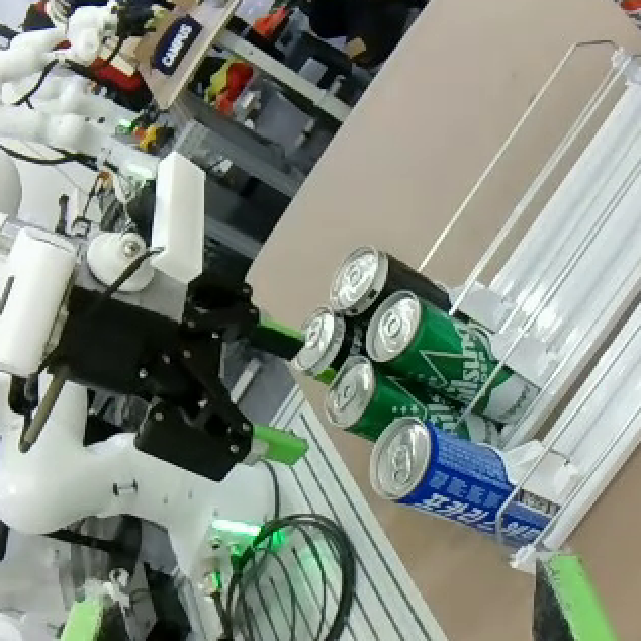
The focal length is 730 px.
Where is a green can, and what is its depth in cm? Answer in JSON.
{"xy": [437, 352], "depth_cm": 48.3}
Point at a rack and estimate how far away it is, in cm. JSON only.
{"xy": [639, 251], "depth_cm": 52.0}
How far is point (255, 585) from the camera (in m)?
1.002
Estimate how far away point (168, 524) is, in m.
0.991
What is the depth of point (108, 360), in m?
0.402
